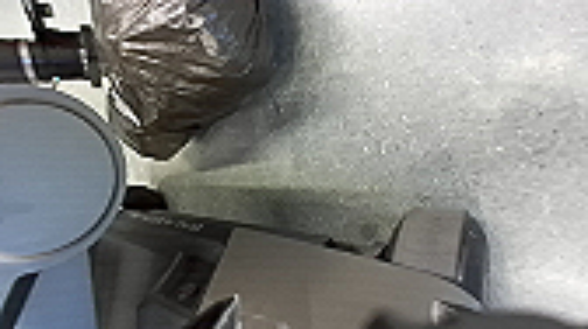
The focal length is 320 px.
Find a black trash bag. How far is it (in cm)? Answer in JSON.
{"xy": [187, 47], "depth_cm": 33.8}
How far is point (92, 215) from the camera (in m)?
0.256
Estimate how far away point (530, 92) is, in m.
0.294
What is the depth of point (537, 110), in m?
0.293
